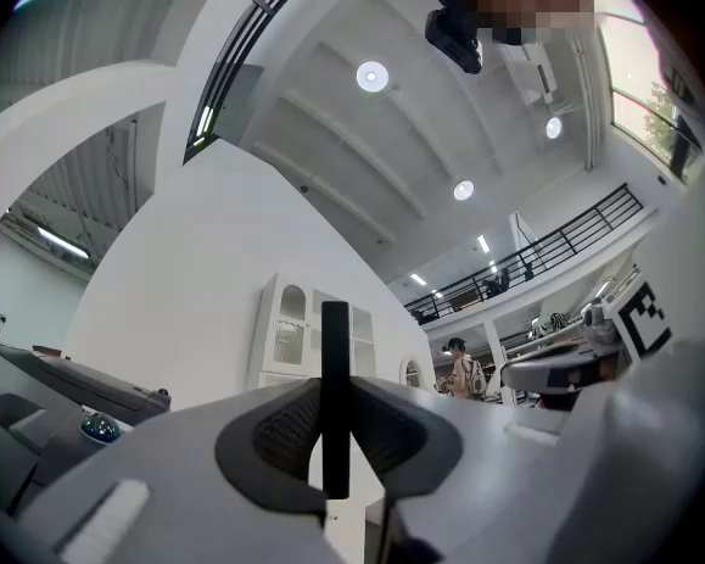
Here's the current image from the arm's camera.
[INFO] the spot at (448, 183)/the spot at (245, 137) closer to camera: The spot at (245, 137)
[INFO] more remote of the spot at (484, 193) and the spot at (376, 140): The spot at (484, 193)
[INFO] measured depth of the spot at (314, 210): 8 feet
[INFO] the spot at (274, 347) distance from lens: 3 feet
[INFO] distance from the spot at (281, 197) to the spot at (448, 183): 17 feet
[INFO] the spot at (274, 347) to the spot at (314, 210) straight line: 7 feet
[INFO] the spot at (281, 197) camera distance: 7 feet
